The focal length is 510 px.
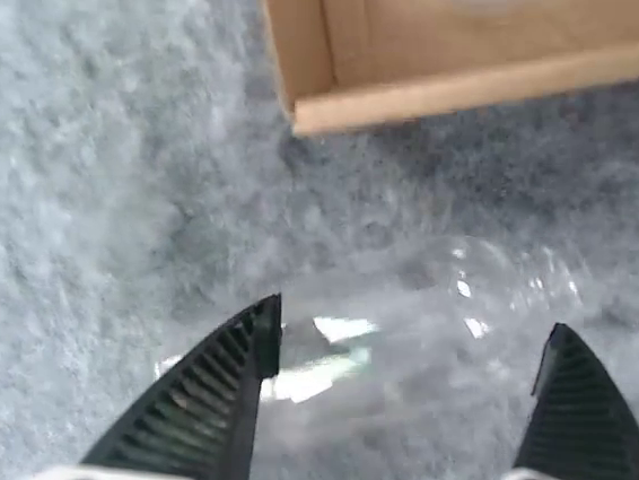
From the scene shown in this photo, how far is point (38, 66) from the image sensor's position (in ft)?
0.47

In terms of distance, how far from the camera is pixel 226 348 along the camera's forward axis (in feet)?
0.37

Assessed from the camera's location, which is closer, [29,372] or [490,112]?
[490,112]

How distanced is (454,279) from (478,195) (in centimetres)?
2.4

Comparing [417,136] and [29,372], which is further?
[29,372]

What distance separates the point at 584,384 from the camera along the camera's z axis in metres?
0.10

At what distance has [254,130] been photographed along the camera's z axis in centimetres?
13.7

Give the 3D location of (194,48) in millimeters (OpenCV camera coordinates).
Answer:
(-32, -50, 135)

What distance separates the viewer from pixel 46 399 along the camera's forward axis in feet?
0.57

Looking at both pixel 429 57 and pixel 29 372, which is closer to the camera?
pixel 429 57

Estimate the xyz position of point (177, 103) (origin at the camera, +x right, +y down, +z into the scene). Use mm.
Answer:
(-38, -37, 139)

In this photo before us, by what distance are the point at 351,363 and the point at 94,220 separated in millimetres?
86

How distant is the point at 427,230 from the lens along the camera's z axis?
0.446 ft

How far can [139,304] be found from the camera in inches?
6.19

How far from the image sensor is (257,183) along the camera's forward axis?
141 millimetres

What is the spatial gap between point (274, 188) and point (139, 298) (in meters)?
0.06

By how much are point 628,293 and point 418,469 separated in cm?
7.9

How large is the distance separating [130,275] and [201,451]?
0.08m

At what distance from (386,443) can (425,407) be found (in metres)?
0.02

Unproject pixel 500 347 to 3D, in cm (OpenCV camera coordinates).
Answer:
(5.1, 3.0, 14.0)

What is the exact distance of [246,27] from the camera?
5.16 inches
